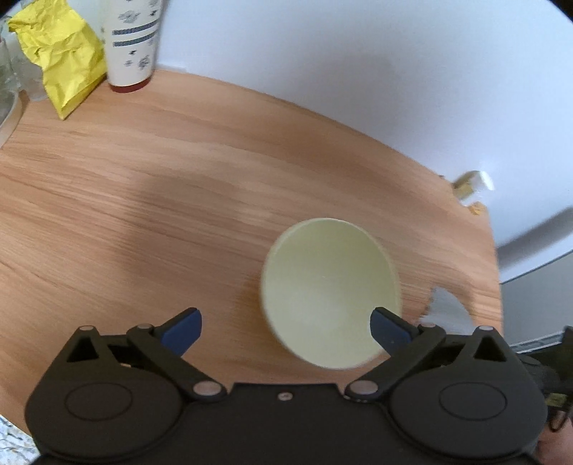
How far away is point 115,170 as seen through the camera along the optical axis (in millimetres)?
236

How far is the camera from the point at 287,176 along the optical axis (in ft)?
1.00

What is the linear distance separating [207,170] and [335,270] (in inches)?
6.78

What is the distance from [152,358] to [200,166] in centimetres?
24.0

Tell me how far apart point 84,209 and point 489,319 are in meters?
0.57

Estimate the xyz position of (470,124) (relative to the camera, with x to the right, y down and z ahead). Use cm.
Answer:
(27.3, -18.1, 31.0)

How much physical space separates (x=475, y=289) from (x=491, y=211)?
0.761ft

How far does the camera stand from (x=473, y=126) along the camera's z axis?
312mm

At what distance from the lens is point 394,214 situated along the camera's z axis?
13.42 inches

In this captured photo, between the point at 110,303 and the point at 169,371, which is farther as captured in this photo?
the point at 110,303

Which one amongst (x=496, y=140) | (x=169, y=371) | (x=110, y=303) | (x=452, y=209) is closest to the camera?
(x=169, y=371)

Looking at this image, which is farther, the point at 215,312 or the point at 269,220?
the point at 269,220

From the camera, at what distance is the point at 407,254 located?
0.32 meters

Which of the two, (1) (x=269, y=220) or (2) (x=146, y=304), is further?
(1) (x=269, y=220)

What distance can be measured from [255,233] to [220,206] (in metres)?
0.04

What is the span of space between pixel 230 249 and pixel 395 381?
209 mm

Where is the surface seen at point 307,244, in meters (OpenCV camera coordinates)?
(0.013, 0.000, 0.193)

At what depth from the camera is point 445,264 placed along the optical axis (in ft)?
1.13

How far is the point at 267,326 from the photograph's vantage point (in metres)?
0.24

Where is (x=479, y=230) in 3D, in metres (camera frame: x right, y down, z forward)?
(0.356, -0.025, 0.414)

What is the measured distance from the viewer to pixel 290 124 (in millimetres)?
340

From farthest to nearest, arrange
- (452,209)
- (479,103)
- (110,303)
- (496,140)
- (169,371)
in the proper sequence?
(452,209) > (496,140) > (479,103) > (110,303) > (169,371)

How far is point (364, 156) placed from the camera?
0.36 m
